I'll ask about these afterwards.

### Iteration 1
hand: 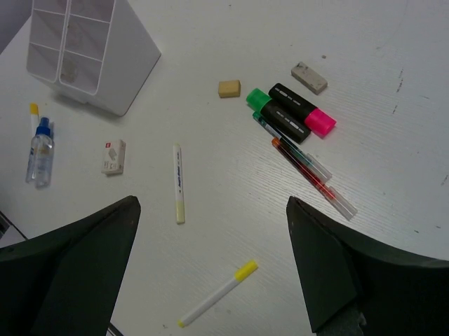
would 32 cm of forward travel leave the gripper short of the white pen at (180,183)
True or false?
false

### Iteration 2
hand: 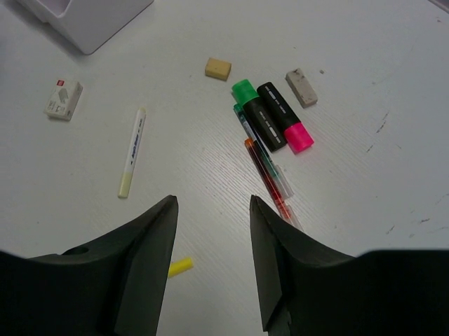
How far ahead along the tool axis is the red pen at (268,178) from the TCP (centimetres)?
12.8 cm
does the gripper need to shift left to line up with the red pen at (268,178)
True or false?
false

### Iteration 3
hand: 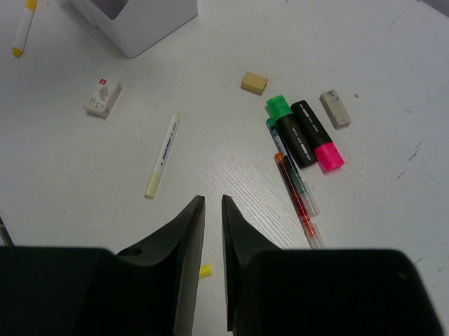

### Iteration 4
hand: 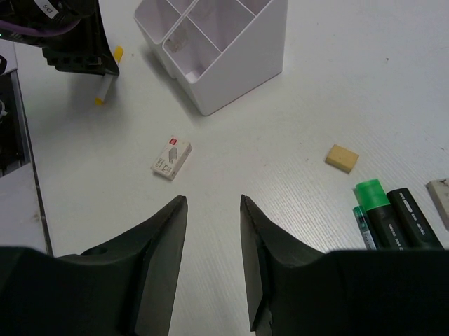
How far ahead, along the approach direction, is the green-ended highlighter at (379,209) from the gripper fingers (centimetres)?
7.3 cm
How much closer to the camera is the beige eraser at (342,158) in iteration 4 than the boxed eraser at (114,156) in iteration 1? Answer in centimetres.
11.0 cm
